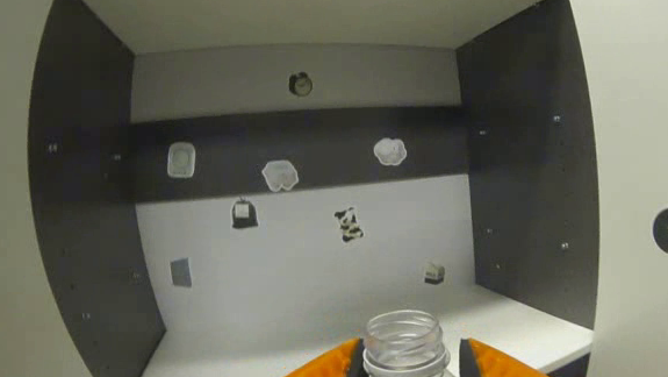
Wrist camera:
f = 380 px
Q: distance from camera to point column 620, row 260?
Options: 49 centimeters | 25 centimeters
A: 25 centimeters
Q: Not the pixel distance, the real one: how far is point column 228, row 122 from point column 600, row 89?
Options: 43 centimeters | 148 centimeters | 276 centimeters | 79 centimeters
A: 43 centimeters
Q: quick check: point column 553, row 77 or point column 600, row 89 closer to cam?
Options: point column 600, row 89 | point column 553, row 77
A: point column 600, row 89
